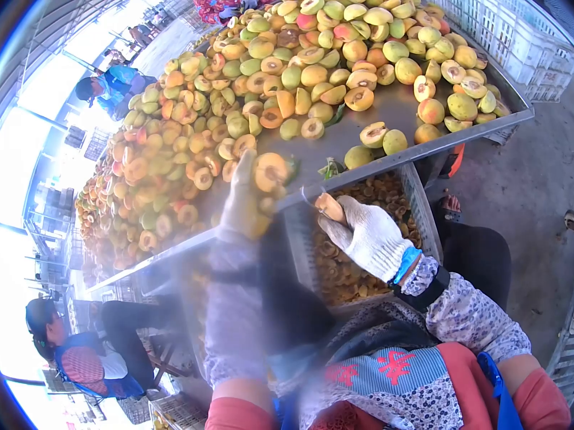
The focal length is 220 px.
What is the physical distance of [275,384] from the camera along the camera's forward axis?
0.311m

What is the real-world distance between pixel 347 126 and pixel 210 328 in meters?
0.464

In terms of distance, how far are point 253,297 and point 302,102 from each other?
1.303 feet

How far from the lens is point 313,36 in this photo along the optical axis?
0.411 meters

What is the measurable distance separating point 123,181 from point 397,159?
30.75 inches

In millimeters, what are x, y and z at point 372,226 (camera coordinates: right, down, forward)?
(104, 14, 255)

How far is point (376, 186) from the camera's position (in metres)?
0.654

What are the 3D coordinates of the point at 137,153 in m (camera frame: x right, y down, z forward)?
(-0.447, -0.181, 0.524)

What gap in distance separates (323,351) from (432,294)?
22.6 centimetres

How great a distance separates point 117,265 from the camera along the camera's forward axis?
0.630 metres

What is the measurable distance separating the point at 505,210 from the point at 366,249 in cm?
62.3

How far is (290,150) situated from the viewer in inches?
18.84

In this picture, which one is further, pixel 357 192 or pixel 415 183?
pixel 357 192

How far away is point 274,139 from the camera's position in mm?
510

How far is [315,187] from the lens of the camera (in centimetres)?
42.6

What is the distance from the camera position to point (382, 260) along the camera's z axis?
247 mm

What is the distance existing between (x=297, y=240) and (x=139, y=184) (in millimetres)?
508

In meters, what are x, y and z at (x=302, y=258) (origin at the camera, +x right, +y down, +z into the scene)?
(0.038, 0.111, 0.553)

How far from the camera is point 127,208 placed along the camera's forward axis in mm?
590

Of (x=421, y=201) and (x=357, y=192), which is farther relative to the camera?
(x=357, y=192)
